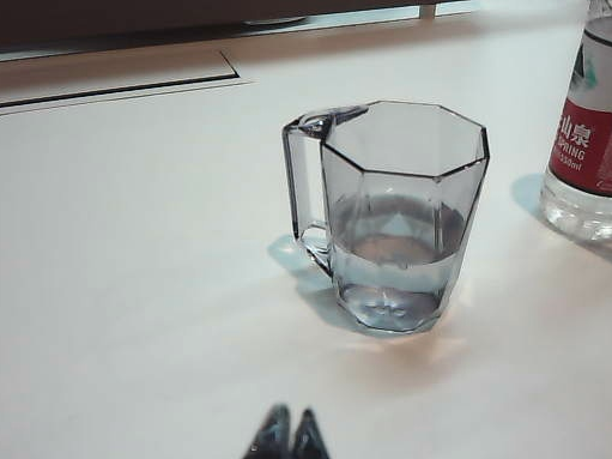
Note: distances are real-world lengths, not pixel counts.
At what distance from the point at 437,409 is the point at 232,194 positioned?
219 mm

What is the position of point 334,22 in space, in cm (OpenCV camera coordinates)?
(4.0, -28.9, 75.1)

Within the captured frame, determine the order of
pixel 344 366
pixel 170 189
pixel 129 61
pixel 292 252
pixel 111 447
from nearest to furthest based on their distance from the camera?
pixel 111 447
pixel 344 366
pixel 292 252
pixel 170 189
pixel 129 61

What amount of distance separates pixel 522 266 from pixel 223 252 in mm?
189

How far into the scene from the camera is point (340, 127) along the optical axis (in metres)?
0.271

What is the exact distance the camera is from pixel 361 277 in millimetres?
273

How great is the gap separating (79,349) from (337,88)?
37.3 cm

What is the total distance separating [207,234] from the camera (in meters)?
0.367

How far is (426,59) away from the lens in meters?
0.632

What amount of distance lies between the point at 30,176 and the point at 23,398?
215 mm

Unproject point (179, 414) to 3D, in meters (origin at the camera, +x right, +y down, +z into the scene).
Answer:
(-0.058, 0.084, 0.258)

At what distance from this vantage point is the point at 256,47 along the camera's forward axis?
0.666 meters

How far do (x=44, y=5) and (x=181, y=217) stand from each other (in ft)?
1.202

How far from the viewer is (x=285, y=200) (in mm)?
397

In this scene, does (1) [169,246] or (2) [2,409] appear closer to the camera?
(2) [2,409]

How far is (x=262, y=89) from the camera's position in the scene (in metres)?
0.564

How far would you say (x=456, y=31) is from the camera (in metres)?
0.714

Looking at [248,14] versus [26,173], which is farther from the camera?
[248,14]

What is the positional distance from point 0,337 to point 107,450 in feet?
0.327

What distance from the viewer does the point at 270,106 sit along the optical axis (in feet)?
1.741

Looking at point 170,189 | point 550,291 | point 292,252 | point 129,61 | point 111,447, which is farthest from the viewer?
point 129,61

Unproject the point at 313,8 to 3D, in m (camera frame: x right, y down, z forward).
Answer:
(0.009, -0.282, 0.690)

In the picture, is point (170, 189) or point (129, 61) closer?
point (170, 189)
